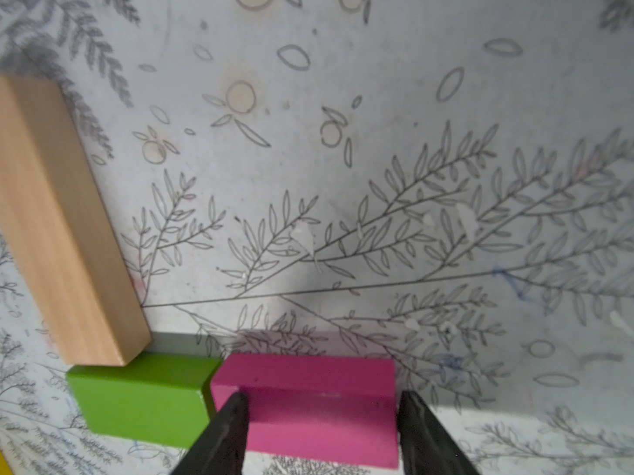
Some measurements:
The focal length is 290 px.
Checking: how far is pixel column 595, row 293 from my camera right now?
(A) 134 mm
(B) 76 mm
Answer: B
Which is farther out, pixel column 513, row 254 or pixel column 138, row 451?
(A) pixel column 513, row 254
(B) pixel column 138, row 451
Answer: B
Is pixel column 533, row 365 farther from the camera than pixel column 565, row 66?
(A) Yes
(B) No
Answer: A
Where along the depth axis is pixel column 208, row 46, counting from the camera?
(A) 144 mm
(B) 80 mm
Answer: B
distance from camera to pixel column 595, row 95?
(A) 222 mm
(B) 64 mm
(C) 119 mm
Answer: B
